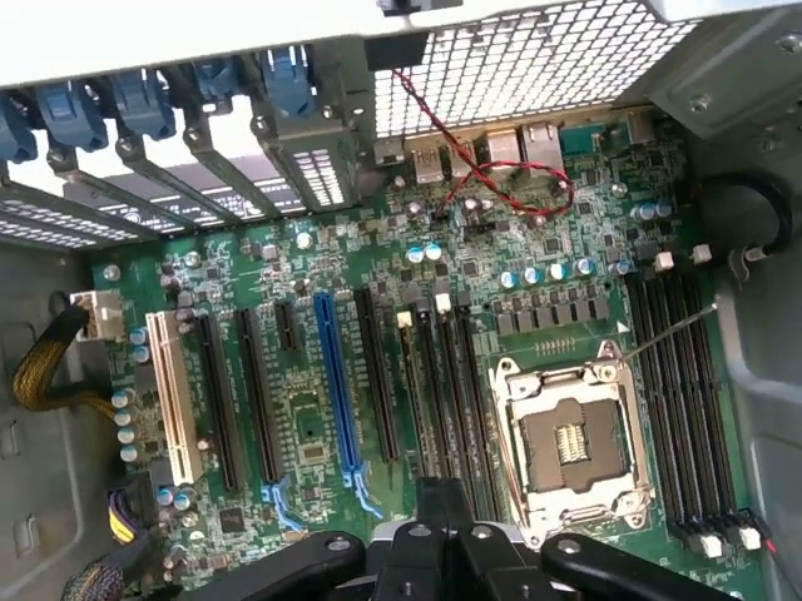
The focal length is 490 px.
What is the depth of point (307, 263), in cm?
25.8
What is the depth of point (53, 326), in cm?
19.4
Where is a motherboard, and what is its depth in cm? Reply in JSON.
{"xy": [307, 363], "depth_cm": 25.8}
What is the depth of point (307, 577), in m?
0.084
